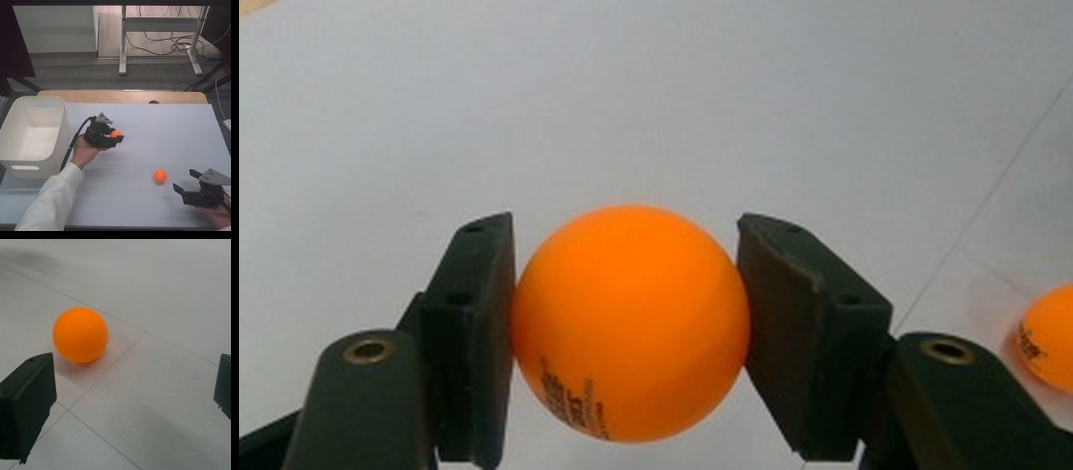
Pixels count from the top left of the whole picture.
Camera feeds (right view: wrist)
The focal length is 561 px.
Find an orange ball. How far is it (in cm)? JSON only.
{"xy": [630, 324], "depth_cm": 9.6}
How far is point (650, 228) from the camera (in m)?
0.104
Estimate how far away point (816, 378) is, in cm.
8.5
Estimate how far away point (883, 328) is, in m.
0.081
